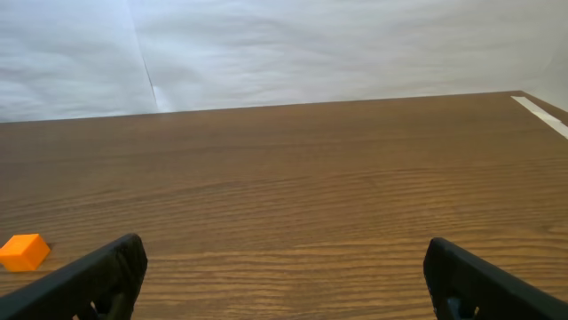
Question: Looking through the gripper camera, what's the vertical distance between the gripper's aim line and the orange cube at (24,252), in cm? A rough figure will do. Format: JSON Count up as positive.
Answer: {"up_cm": -14}

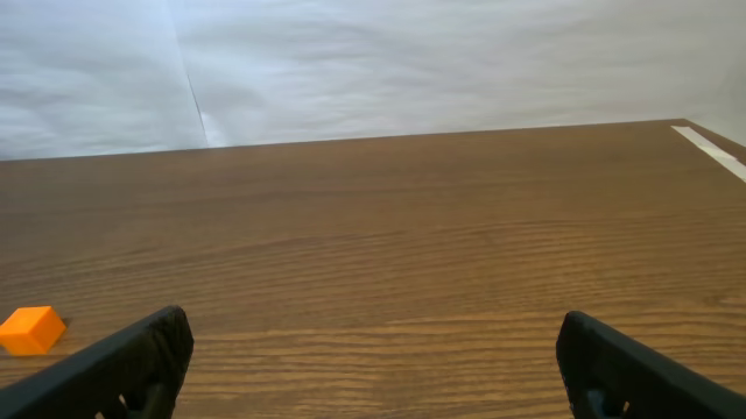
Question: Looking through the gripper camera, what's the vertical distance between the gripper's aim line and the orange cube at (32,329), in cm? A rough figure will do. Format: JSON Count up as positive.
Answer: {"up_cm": -14}

